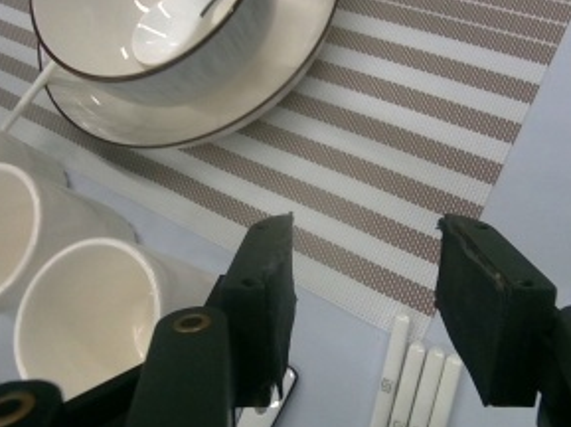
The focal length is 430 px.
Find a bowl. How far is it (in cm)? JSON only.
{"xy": [87, 14], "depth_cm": 21.8}
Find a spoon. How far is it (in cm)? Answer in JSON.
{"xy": [174, 24], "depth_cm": 22.4}
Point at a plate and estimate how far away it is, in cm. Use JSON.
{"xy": [131, 123], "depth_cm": 23.9}
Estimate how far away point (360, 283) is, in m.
0.203
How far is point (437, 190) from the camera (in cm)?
20.7
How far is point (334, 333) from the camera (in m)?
0.200
